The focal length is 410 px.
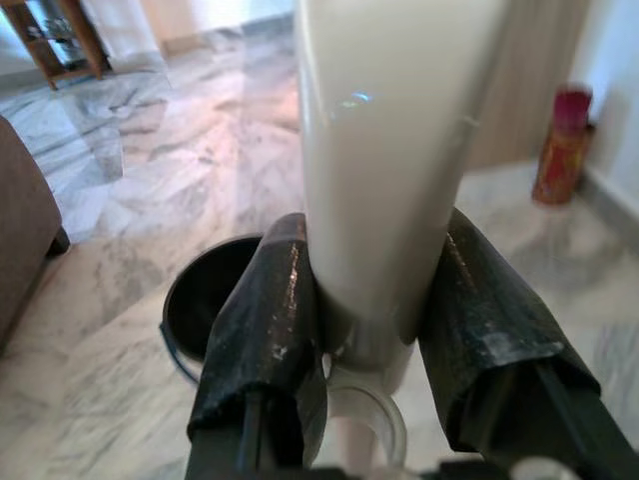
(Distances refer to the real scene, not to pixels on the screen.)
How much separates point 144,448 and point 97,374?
22.9cm

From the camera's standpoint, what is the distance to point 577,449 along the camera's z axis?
65mm

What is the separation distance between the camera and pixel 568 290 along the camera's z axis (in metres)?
0.90

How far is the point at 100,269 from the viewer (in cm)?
118.8

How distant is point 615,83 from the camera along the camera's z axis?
2.967 ft

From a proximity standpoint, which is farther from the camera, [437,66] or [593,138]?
[593,138]

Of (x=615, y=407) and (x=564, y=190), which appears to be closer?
(x=615, y=407)

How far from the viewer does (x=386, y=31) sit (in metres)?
0.07

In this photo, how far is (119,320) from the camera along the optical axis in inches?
40.77

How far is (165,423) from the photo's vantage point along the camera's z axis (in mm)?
837

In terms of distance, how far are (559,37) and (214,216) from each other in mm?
1048

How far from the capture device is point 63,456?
82.4 centimetres

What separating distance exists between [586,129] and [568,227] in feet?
0.79

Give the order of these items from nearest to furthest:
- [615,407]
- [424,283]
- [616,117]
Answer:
[424,283]
[615,407]
[616,117]

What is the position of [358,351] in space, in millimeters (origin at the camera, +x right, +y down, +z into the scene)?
(7, 20, 72)

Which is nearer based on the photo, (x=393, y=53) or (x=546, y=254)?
(x=393, y=53)

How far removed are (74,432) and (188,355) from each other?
1.448 feet

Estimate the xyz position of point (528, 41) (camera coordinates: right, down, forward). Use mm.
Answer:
(494, -468, 967)

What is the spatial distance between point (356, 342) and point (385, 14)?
0.06 metres

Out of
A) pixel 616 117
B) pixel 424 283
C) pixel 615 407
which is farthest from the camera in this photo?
pixel 616 117

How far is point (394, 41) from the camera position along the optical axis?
70 millimetres

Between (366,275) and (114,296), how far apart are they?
1.20m

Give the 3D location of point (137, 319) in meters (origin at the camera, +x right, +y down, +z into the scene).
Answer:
(-0.471, 0.209, 1.029)
